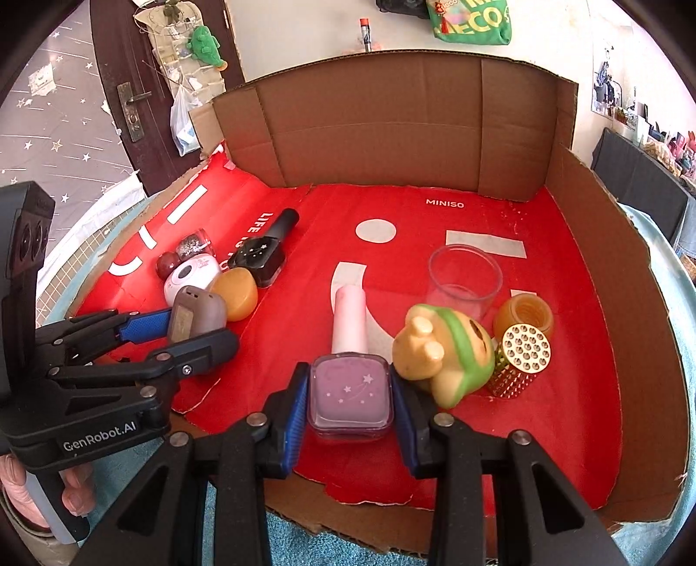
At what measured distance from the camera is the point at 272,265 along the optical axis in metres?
0.179

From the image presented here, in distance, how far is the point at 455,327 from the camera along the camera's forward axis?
0.096 meters

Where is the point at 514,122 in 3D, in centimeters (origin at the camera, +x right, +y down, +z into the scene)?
(14.0, -15.1, 15.4)

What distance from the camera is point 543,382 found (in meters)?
0.108

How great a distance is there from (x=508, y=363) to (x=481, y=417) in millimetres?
32

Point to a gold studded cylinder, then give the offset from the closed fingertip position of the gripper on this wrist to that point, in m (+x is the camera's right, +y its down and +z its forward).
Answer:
(520,362), offset (0.071, -0.011, -0.035)

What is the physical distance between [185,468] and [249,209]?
26.8 centimetres

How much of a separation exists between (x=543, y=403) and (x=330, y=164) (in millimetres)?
273

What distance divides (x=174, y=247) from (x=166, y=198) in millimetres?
54

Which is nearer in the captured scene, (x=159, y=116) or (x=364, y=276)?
(x=364, y=276)

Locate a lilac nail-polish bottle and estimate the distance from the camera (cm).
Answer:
(350, 392), 10.2 cm

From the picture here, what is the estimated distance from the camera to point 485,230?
0.633 feet

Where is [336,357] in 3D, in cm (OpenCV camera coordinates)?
(-0.6, 2.4, 11.4)

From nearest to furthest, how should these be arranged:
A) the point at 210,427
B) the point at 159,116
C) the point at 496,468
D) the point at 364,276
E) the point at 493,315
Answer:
1. the point at 496,468
2. the point at 210,427
3. the point at 493,315
4. the point at 364,276
5. the point at 159,116

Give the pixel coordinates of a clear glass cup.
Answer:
(463, 279)

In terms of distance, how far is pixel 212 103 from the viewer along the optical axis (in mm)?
216

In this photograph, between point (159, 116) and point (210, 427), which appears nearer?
point (210, 427)

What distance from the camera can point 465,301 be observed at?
141 millimetres

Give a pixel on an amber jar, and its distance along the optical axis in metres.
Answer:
(524, 316), 0.119 metres

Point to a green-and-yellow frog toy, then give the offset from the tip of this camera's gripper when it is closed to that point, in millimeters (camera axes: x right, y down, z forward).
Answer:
(443, 355), offset (33, -17, -39)

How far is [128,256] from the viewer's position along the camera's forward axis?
18.0 cm

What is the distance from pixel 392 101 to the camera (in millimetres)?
181
